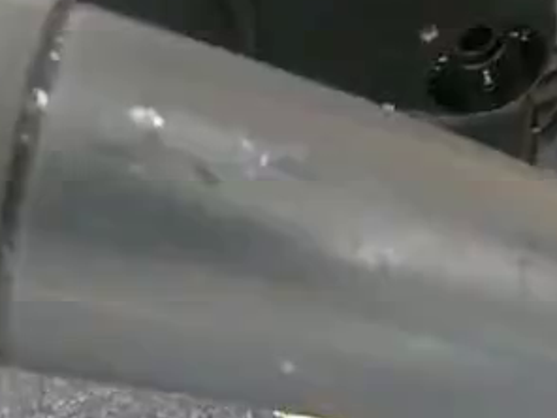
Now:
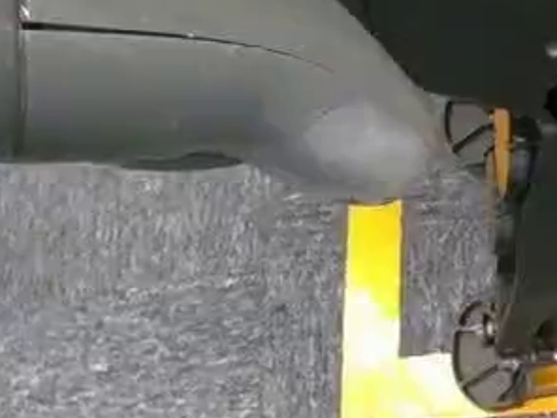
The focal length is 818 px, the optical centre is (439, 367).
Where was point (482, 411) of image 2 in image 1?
out of view
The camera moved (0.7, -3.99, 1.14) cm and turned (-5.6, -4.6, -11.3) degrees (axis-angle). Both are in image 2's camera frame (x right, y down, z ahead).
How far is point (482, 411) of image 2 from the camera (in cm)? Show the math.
In image 1: out of view, so can't triangulate
Estimated depth: about 72.3 cm
